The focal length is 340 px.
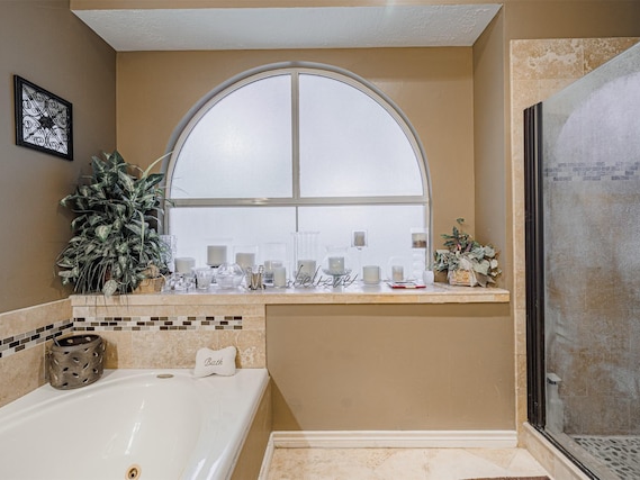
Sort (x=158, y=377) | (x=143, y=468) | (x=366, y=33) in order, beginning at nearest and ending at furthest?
(x=143, y=468) < (x=158, y=377) < (x=366, y=33)

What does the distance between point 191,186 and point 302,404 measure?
160 cm

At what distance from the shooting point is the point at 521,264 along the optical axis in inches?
70.8

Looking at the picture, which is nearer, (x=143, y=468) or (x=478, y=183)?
(x=143, y=468)

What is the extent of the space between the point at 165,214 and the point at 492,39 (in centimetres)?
233

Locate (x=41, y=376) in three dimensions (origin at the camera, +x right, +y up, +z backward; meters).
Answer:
(-1.33, -0.65, -1.61)

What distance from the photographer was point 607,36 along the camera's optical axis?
181 cm

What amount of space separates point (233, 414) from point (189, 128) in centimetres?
186

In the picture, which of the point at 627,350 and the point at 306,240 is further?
the point at 306,240

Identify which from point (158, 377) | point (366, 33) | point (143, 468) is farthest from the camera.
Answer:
point (366, 33)

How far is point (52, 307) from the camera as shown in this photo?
1684 millimetres

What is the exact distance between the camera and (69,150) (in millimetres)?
1796

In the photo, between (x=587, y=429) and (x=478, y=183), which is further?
(x=478, y=183)

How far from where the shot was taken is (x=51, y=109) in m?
1.68

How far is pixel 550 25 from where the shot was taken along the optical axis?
1813mm

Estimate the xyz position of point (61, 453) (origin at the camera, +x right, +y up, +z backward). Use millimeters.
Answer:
(-1060, -876, -1383)

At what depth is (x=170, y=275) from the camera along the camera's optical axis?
210 cm

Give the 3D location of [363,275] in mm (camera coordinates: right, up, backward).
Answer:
(274, -225, -2090)

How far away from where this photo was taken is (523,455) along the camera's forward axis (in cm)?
174

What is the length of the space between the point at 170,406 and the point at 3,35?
1.79 meters

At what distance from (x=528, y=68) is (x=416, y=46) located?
0.71 m

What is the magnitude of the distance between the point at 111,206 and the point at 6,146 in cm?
48

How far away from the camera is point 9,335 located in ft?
4.77
